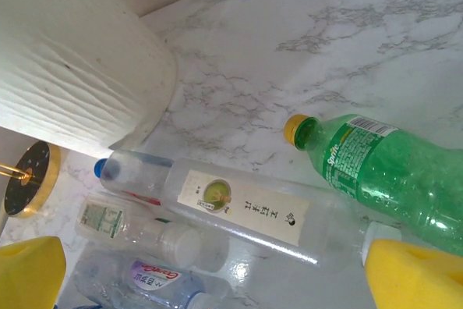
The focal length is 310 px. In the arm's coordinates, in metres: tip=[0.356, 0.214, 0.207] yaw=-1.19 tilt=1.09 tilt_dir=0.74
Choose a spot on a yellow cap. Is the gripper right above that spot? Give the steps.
Yellow cap: pixel (295, 121)
Going straight down, the gripper lands at: (361, 295)
Gap right in the image ≈ -0.015 m
Gap up in the image ≈ 0.140 m
Image right, in the arm's axes = (cos(yaw), sin(yaw)) = (cos(-1.19), sin(-1.19)) = (0.372, -0.928)
Image up, in the arm's axes = (-sin(yaw), cos(yaw)) = (0.928, 0.372)
Move = gap right · image right + gap up · image up = -0.015 · (0.372, -0.928) + 0.140 · (0.928, 0.372) = (0.124, 0.066) m
Goal = tip + move = (0.356, 0.214) + (0.124, 0.066) = (0.480, 0.280) m
Distance to move = √(0.124² + 0.066²) = 0.140 m
Lined up (within 0.02 m)? 0.140 ≥ 0.02, so no
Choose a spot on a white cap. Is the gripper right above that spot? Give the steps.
White cap: pixel (203, 304)
Going straight down, the gripper lands at: (361, 295)
Gap right in the image ≈ -0.118 m
Gap up in the image ≈ -0.004 m
Image right, in the arm's axes = (cos(yaw), sin(yaw)) = (cos(-1.19), sin(-1.19)) = (0.372, -0.928)
Image up, in the arm's axes = (-sin(yaw), cos(yaw)) = (0.928, 0.372)
Move = gap right · image right + gap up · image up = -0.118 · (0.372, -0.928) + (-0.004) · (0.928, 0.372) = (-0.048, 0.108) m
Goal = tip + move = (0.356, 0.214) + (-0.048, 0.108) = (0.308, 0.322) m
Distance to move = √((-0.048)² + 0.108²) = 0.118 m
Lined up (within 0.02 m)? 0.118 ≥ 0.02, so no
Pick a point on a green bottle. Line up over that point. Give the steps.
Green bottle: pixel (404, 176)
Going straight down, the gripper lands at: (361, 295)
Gap right in the image ≈ 0.053 m
Gap up in the image ≈ 0.061 m
Image right, in the arm's axes = (cos(yaw), sin(yaw)) = (cos(-1.19), sin(-1.19)) = (0.372, -0.928)
Image up, in the arm's axes = (-sin(yaw), cos(yaw)) = (0.928, 0.372)
Move = gap right · image right + gap up · image up = 0.053 · (0.372, -0.928) + 0.061 · (0.928, 0.372) = (0.076, -0.026) m
Goal = tip + move = (0.356, 0.214) + (0.076, -0.026) = (0.432, 0.188) m
Distance to move = √(0.076² + (-0.026)²) = 0.080 m
Lined up to begin with (within 0.02 m)? 0.080 ≥ 0.02, so no
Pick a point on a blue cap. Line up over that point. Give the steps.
Blue cap: pixel (98, 165)
Going straight down, the gripper lands at: (361, 295)
Gap right in the image ≈ -0.292 m
Gap up in the image ≈ 0.169 m
Image right, in the arm's axes = (cos(yaw), sin(yaw)) = (cos(-1.19), sin(-1.19)) = (0.372, -0.928)
Image up, in the arm's axes = (-sin(yaw), cos(yaw)) = (0.928, 0.372)
Move = gap right · image right + gap up · image up = -0.292 · (0.372, -0.928) + 0.169 · (0.928, 0.372) = (0.048, 0.334) m
Goal = tip + move = (0.356, 0.214) + (0.048, 0.334) = (0.404, 0.548) m
Distance to move = √(0.048² + 0.334²) = 0.337 m
Lined up to begin with (within 0.02 m)? 0.337 ≥ 0.02, so no
